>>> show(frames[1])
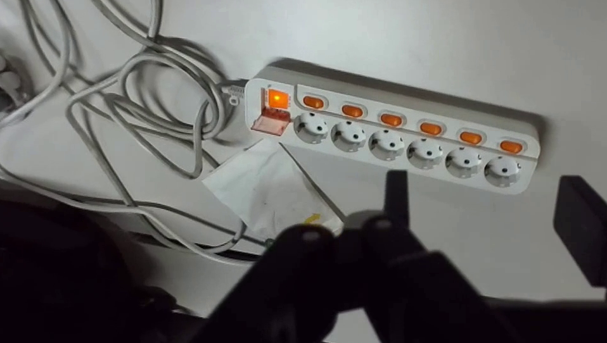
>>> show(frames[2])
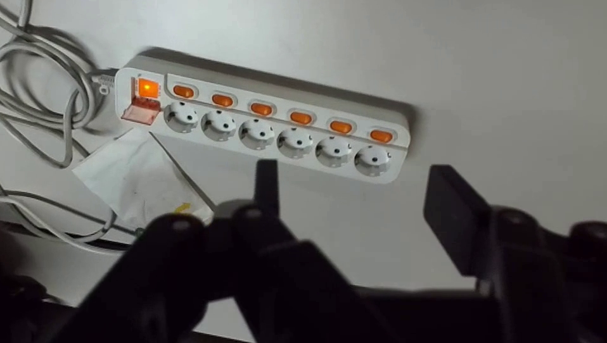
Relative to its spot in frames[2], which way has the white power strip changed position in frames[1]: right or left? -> right
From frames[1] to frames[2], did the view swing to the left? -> no
